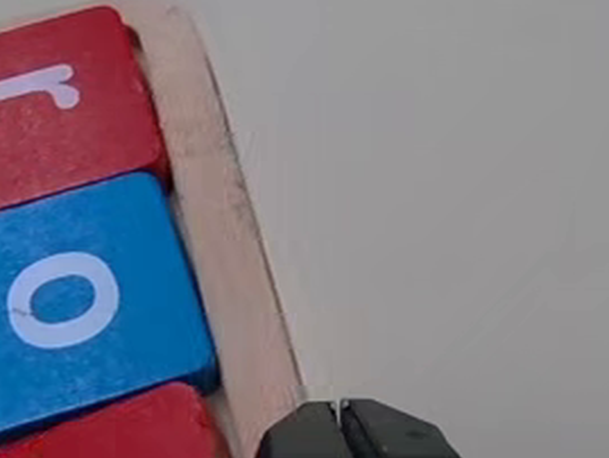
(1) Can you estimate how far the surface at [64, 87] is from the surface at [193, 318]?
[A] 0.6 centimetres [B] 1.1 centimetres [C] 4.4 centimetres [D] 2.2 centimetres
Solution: C
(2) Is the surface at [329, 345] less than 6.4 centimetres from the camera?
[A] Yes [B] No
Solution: B
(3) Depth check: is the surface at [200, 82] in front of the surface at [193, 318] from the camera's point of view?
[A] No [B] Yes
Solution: A
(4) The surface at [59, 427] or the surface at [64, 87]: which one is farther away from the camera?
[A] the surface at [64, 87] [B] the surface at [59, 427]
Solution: A
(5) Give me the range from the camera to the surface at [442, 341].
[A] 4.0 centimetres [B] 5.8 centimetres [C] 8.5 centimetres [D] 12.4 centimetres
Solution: D
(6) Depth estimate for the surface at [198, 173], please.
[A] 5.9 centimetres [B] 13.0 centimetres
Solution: B
